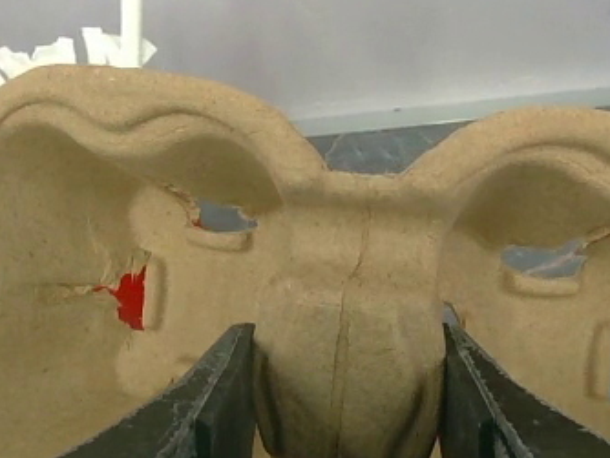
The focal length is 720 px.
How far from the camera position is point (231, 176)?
15.5 centimetres

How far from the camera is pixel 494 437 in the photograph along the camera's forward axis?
86 mm

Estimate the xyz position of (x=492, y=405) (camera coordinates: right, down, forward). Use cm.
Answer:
(2.6, 2.4, 9.6)

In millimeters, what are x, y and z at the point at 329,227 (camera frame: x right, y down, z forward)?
(5, 0, 134)

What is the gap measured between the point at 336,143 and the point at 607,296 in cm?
49.7

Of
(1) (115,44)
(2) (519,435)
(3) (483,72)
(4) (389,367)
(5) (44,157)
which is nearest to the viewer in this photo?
(2) (519,435)

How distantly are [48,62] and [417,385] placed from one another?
0.375 m

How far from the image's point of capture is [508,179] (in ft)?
0.445

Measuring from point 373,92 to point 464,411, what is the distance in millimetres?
583

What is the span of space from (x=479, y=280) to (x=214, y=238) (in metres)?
0.065

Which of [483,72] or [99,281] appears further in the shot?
[483,72]

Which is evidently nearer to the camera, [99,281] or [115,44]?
[99,281]

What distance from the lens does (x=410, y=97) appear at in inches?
26.13

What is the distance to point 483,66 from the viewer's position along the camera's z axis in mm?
634

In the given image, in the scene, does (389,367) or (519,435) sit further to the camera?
(389,367)

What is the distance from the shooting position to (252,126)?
0.136 meters

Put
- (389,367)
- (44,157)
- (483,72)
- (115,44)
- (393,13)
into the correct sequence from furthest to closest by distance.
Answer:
(483,72), (393,13), (115,44), (44,157), (389,367)

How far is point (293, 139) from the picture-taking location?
134 mm

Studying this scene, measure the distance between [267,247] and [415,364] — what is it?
0.057 metres

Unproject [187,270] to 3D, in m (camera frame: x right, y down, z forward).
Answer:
(-0.029, 0.011, 0.183)

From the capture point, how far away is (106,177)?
177 mm

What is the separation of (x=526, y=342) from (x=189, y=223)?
0.289ft

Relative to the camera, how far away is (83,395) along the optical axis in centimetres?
18.3
